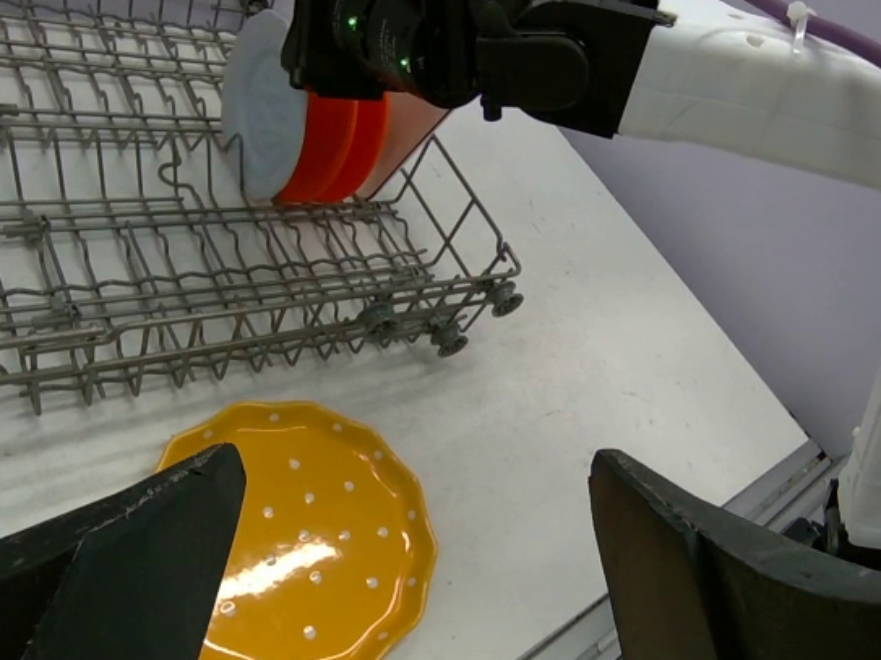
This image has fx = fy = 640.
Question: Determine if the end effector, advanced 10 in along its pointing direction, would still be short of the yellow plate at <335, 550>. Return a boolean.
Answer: False

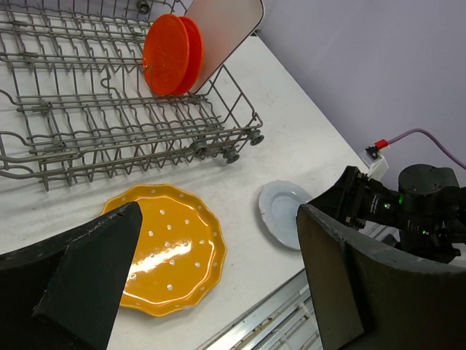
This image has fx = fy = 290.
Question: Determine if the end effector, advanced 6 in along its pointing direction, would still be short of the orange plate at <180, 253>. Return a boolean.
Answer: False

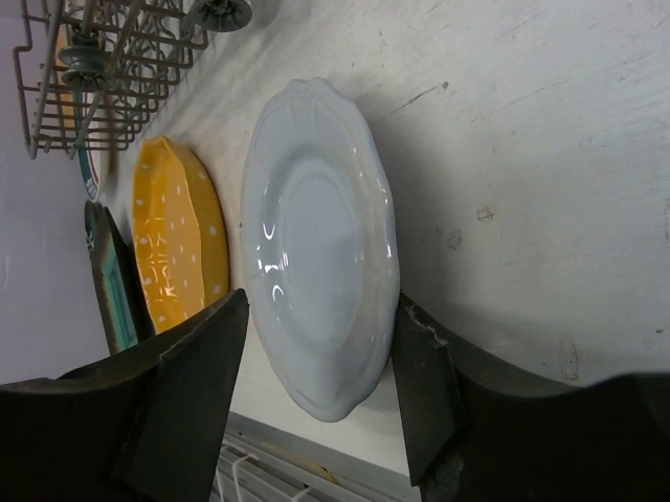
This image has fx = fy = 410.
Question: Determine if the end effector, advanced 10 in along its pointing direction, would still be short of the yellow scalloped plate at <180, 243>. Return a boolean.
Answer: False

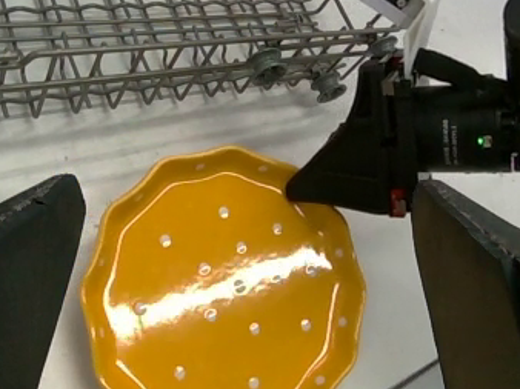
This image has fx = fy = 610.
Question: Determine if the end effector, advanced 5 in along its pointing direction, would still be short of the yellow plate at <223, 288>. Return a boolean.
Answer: False

